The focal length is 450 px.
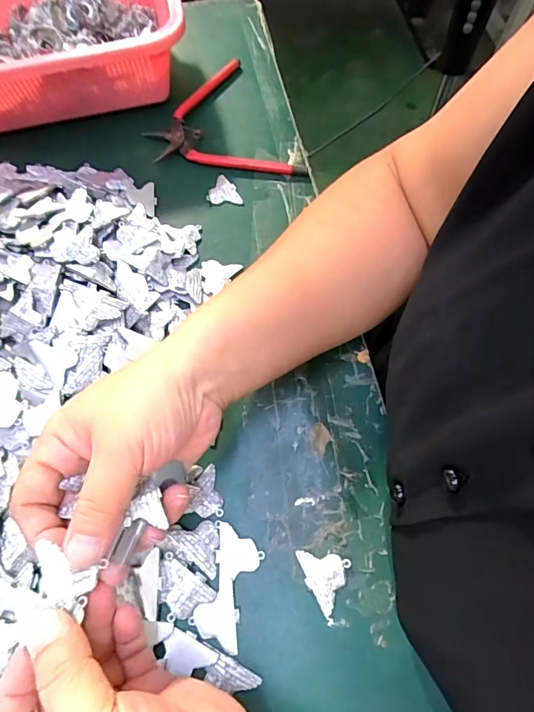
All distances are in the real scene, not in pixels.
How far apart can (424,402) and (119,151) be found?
34.4 cm

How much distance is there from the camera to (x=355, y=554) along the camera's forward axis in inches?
10.38

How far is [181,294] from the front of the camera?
332mm

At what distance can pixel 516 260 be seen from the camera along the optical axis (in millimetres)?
176

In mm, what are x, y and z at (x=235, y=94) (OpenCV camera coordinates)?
(-31, -256, 436)

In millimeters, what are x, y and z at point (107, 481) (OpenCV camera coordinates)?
(-71, 56, 200)

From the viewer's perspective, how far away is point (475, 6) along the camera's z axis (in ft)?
2.131

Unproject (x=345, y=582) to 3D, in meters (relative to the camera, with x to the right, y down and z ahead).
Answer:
(0.045, 0.130, 0.257)

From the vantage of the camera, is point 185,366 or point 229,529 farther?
point 229,529

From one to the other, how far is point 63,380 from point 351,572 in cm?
21.7

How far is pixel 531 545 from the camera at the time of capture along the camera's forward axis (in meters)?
0.157

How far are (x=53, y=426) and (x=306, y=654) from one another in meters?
0.183

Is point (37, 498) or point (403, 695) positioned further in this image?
point (403, 695)

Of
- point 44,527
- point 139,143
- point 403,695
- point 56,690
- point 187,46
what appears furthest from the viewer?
point 187,46

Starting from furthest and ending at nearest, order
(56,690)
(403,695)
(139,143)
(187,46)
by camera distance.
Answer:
(187,46) > (139,143) > (403,695) > (56,690)

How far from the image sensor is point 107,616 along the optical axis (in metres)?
0.213

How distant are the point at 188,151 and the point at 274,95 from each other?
0.108m

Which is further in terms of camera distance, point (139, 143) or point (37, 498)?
point (139, 143)

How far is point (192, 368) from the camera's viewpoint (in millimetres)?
231

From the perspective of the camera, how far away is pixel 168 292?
33.3cm

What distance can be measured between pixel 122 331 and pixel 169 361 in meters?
0.102

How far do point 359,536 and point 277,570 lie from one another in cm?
5.2

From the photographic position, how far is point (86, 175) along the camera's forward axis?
1.252 feet
